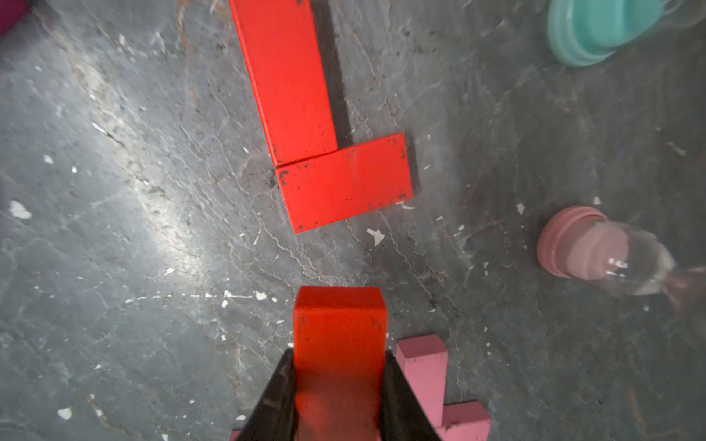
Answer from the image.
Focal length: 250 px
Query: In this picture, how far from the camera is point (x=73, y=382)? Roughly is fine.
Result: About 14cm from the camera.
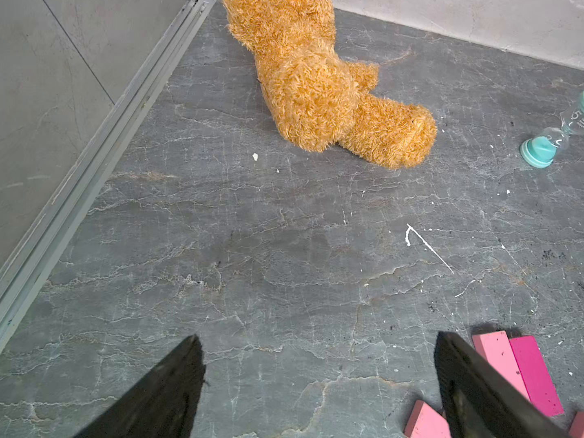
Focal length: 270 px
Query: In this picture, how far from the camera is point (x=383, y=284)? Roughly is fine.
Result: About 28cm from the camera.
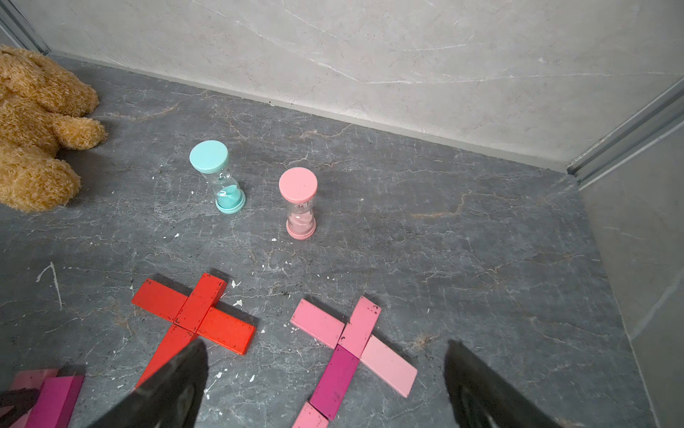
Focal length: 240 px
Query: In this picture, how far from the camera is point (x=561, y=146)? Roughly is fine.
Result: About 43cm from the camera.
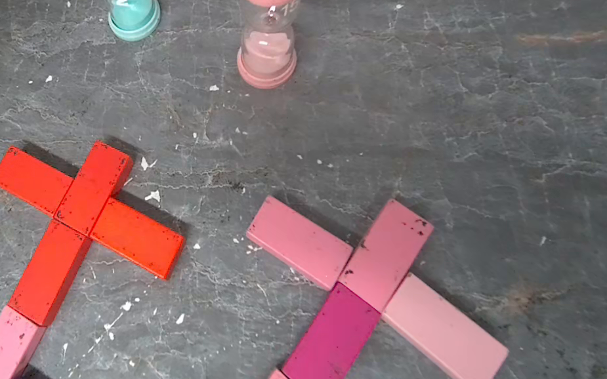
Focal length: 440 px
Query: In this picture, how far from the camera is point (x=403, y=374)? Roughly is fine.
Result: About 29cm from the camera.
